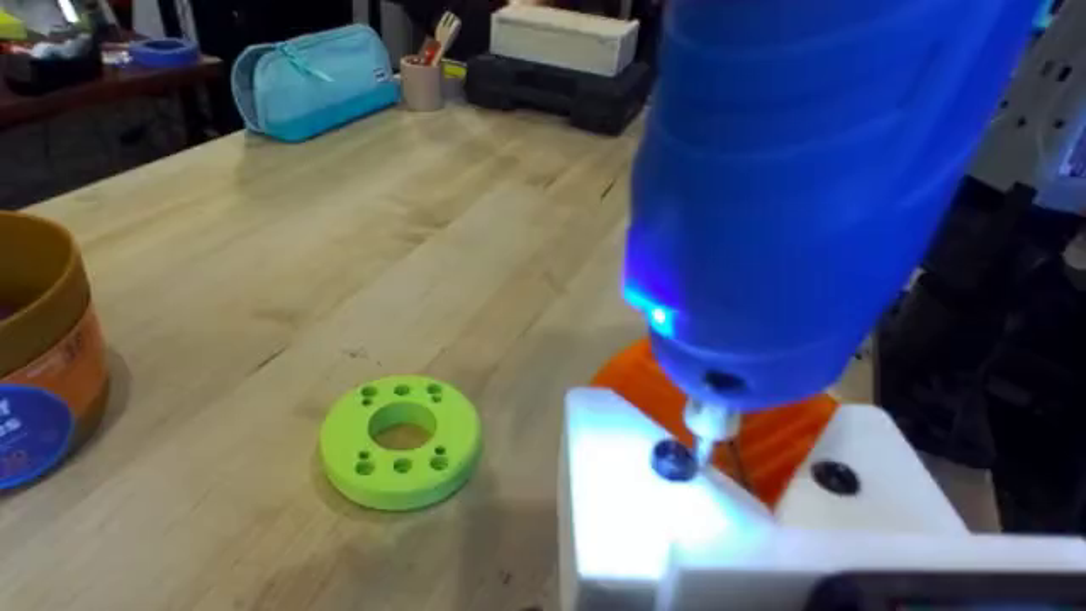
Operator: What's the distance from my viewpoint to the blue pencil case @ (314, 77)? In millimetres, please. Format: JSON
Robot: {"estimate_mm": 705}
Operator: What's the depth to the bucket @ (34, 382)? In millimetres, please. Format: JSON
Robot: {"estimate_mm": 304}
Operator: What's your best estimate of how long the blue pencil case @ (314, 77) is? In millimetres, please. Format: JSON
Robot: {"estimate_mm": 200}
